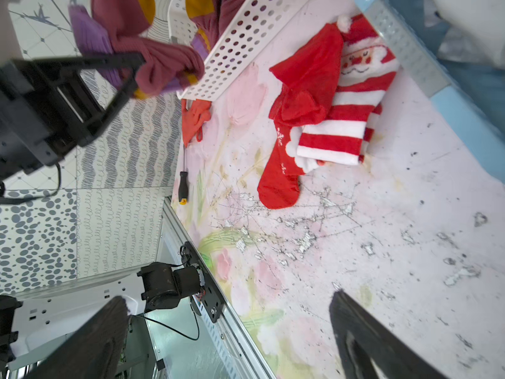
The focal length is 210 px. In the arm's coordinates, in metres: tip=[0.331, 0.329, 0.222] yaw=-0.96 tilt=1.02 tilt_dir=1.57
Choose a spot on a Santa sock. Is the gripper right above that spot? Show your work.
Santa sock: at (330, 141)
Spot straight below the gripper: (387, 245)
Offset right in the picture ≈ -0.038 m
Offset up in the picture ≈ 0.104 m
Picture right, in the arm's axes = (cos(yaw), sin(yaw)) = (cos(-0.96), sin(-0.96)) = (0.574, -0.819)
Picture up, in the arm's axes = (-sin(yaw), cos(yaw)) = (0.819, 0.574)
Move = offset right × picture right + offset up × picture up = -0.038 × (0.574, -0.819) + 0.104 × (0.819, 0.574) = (0.063, 0.091) m
Goal = tip + move = (0.331, 0.329) + (0.063, 0.091) = (0.394, 0.420) m
Distance to move = √(0.063² + 0.091²) = 0.111 m
Lined up (within 0.02 m)? 0.111 ≥ 0.02, so no
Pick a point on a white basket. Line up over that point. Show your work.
White basket: at (261, 17)
Spot straight below the gripper: (387, 245)
Offset right in the picture ≈ -0.117 m
Offset up in the picture ≈ 0.275 m
Picture right, in the arm's axes = (cos(yaw), sin(yaw)) = (cos(-0.96), sin(-0.96)) = (0.574, -0.819)
Picture up, in the arm's axes = (-sin(yaw), cos(yaw)) = (0.819, 0.574)
Move = offset right × picture right + offset up × picture up = -0.117 × (0.574, -0.819) + 0.275 × (0.819, 0.574) = (0.158, 0.254) m
Goal = tip + move = (0.331, 0.329) + (0.158, 0.254) = (0.489, 0.583) m
Distance to move = √(0.158² + 0.254²) = 0.299 m
Lined up already (within 0.02 m)? 0.299 ≥ 0.02, so no
